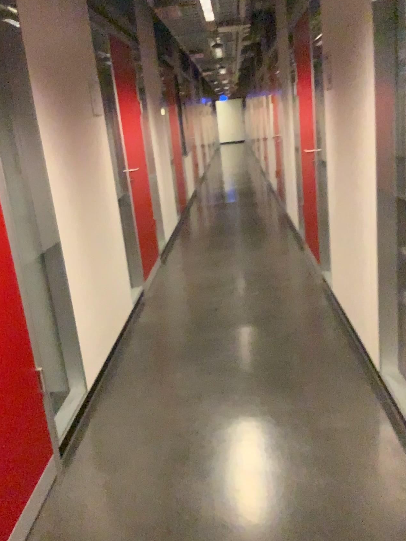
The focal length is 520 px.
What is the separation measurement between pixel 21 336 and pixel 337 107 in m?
2.14

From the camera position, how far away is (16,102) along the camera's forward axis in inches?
89.4

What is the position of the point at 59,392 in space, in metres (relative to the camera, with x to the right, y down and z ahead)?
(-0.73, 0.62, 2.65)

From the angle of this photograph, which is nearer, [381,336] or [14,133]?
[14,133]

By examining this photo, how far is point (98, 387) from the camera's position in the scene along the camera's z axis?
9.65 ft

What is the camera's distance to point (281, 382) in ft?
9.07

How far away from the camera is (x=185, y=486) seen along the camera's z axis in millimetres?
2068

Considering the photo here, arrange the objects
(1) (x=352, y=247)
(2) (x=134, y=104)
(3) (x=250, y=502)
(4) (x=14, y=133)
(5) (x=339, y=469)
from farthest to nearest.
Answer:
(2) (x=134, y=104)
(1) (x=352, y=247)
(4) (x=14, y=133)
(5) (x=339, y=469)
(3) (x=250, y=502)

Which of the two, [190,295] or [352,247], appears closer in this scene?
[352,247]

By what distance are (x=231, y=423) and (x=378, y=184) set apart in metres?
1.30

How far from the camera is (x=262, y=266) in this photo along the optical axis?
4801 millimetres

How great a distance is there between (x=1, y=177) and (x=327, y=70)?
2.09 metres

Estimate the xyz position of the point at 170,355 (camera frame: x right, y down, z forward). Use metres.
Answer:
(-0.20, 0.53, 3.24)

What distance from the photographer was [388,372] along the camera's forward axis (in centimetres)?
249

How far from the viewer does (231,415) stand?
2513 millimetres

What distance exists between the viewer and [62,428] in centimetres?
245

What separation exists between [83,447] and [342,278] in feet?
6.14

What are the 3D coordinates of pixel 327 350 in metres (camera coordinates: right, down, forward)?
(0.73, 0.47, 3.05)

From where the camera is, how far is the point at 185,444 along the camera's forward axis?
233cm

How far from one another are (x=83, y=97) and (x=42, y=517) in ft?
7.40

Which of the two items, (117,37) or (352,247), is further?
(117,37)

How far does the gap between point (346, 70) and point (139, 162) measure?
238 cm

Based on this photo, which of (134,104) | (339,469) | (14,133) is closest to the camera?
(339,469)
